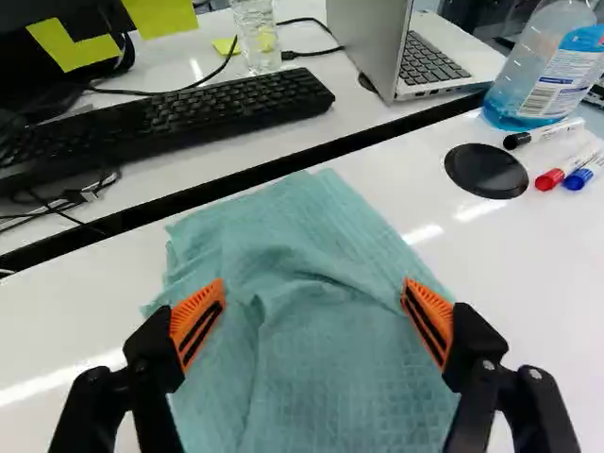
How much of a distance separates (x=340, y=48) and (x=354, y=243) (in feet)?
1.371

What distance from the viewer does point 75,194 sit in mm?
245

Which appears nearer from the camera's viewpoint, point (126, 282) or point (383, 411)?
point (383, 411)

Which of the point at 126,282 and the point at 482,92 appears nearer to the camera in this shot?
the point at 126,282

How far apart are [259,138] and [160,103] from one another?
0.475ft

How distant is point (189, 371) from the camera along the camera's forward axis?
159 millimetres

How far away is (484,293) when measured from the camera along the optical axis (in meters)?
0.189

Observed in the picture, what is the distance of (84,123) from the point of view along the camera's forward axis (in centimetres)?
29.1

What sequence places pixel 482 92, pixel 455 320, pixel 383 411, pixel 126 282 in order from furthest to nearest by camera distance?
pixel 482 92 → pixel 126 282 → pixel 383 411 → pixel 455 320

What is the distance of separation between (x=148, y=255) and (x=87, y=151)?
6.18 inches

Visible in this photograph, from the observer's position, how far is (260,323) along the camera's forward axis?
0.555 feet

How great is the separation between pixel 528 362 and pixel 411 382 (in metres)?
0.097

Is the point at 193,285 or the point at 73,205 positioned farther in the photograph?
the point at 73,205

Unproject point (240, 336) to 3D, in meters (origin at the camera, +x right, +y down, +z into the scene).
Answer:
(-0.052, 0.077, 0.169)

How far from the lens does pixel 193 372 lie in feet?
0.519

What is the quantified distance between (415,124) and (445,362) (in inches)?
12.45

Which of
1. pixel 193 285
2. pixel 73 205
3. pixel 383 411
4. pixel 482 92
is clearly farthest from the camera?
pixel 482 92

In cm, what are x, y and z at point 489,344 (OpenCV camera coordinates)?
(8.5, 5.2, 10.4)

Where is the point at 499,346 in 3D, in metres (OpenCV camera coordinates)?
(0.089, 0.053, 0.103)

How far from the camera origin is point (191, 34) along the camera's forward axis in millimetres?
496

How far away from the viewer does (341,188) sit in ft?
0.756

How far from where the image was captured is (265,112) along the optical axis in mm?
290

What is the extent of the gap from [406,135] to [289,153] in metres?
0.158
